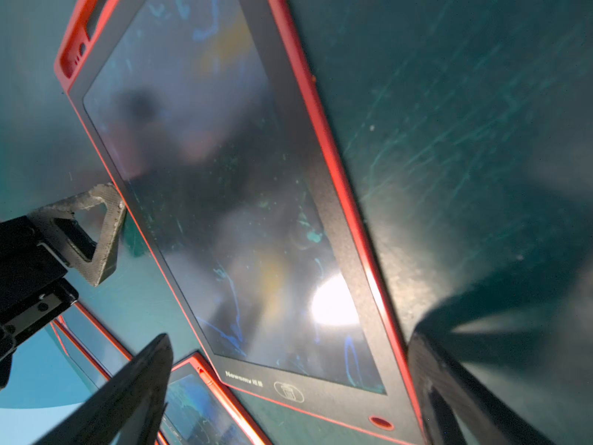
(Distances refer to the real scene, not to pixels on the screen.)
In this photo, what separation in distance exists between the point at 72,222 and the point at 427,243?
0.22 m

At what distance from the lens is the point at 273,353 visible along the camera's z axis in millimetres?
144

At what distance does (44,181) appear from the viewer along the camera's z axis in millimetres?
217

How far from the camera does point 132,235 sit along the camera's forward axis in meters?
0.17

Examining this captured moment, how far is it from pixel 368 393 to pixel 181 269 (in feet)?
0.40

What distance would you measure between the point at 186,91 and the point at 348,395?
0.490 feet

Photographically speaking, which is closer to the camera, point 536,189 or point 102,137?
point 536,189

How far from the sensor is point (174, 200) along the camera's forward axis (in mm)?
131

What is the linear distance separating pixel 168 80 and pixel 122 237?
132mm

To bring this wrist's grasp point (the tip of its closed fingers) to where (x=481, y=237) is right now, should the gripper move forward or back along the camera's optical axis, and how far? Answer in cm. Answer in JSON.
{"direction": "back", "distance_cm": 2.3}

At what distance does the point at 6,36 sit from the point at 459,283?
0.28 meters

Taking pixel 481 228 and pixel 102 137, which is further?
pixel 102 137

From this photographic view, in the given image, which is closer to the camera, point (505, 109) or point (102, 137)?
point (505, 109)

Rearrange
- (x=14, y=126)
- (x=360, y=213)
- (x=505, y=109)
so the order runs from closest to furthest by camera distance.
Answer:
(x=505, y=109)
(x=360, y=213)
(x=14, y=126)

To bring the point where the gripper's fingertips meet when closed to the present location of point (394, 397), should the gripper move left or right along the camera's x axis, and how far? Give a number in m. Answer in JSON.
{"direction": "right", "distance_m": 0.042}

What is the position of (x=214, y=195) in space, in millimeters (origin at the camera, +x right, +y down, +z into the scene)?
(-39, -12, 115)

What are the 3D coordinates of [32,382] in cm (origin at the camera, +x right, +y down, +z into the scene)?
(-68.8, 38.6, 62.9)

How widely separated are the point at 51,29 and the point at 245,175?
0.460ft

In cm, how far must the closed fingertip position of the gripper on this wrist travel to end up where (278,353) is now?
5.0

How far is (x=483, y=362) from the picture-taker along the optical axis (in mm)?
89

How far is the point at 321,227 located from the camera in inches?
3.71

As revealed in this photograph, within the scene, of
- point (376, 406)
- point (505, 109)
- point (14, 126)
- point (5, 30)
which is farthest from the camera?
point (14, 126)

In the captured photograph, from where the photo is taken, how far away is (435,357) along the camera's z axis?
0.285ft

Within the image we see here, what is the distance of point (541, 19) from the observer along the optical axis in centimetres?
5.2

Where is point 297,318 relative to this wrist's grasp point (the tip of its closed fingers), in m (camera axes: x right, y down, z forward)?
(0.000, -0.004, 0.024)

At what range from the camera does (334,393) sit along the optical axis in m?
0.13

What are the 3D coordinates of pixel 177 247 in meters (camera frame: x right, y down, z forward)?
(-0.073, 0.014, 0.149)
